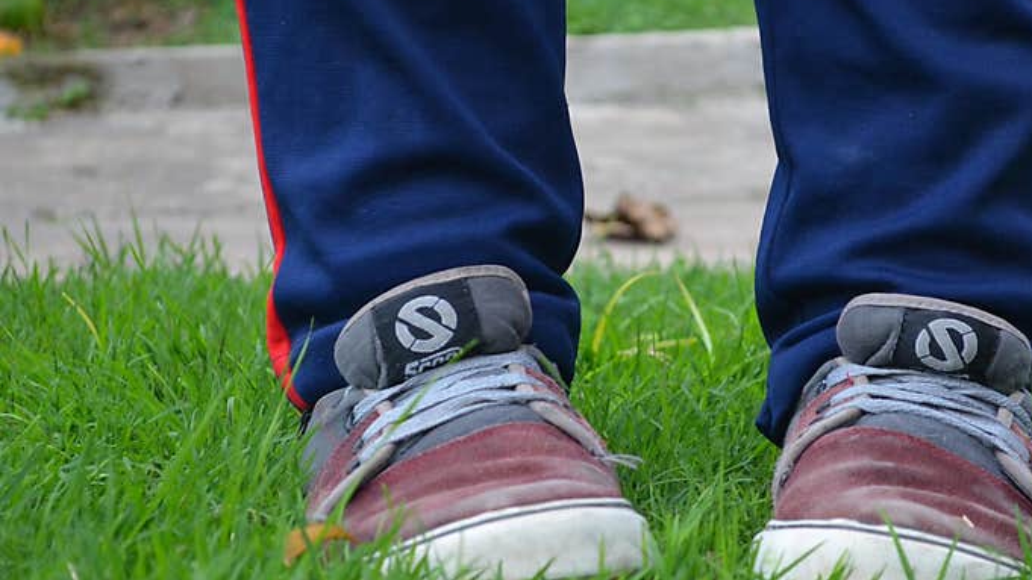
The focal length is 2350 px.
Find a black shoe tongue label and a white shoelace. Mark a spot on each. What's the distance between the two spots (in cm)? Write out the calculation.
Black shoe tongue label: at (425, 329), depth ≈ 75.8 cm
White shoelace: at (437, 409), depth ≈ 74.9 cm
Offset in the image plane ≈ 2.6 cm
Depth offset = 75.8 - 74.9 = 0.9 cm
Straight-line distance = √(offset in the image plane² + depth offset²) = √(2.6² + 0.9²) = 2.8 cm
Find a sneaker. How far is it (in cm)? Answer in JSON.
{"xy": [462, 442], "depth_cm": 73.8}
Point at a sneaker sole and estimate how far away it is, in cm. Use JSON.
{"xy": [534, 544], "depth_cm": 69.9}
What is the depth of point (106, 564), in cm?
68.0
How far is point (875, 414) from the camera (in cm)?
76.0
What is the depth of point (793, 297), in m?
0.801
